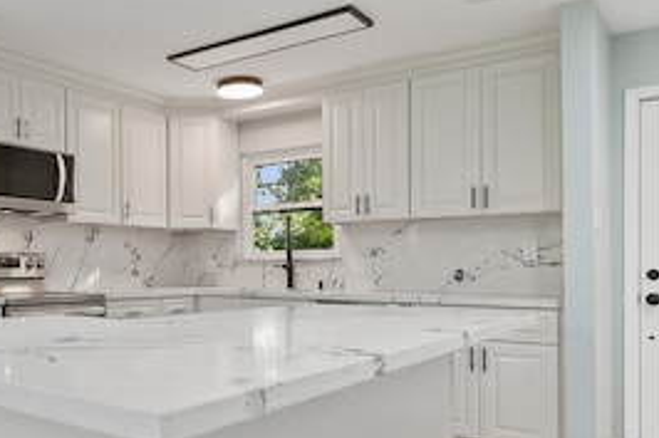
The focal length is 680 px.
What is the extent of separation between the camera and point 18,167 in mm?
3536

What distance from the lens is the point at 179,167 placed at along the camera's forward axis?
4.88 meters

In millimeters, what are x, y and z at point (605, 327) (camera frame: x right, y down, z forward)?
(1354, 584, 3904)

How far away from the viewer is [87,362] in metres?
1.10

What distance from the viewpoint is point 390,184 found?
4424 millimetres

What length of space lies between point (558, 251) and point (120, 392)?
12.2 feet

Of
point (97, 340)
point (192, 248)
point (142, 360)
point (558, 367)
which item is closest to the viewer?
point (142, 360)

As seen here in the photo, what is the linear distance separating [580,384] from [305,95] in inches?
95.8

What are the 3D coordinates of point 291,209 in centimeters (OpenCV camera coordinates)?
(-32, -6, 513)

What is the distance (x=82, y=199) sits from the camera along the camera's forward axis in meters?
4.07

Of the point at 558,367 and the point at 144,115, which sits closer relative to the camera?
the point at 558,367

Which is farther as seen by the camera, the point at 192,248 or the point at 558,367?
the point at 192,248

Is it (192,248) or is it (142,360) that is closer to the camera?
(142,360)

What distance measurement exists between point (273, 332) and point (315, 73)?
9.96 feet

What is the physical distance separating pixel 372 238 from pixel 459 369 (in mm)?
1119

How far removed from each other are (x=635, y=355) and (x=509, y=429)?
2.60 feet

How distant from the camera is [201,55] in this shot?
3.89 metres

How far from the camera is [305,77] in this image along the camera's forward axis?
4601mm

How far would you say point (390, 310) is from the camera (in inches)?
108

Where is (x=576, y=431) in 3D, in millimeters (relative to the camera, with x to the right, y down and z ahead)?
(1128, 1040, 3554)

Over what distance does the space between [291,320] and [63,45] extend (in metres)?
2.37

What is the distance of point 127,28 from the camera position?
11.2 ft

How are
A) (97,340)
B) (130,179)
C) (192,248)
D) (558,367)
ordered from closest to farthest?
(97,340) → (558,367) → (130,179) → (192,248)
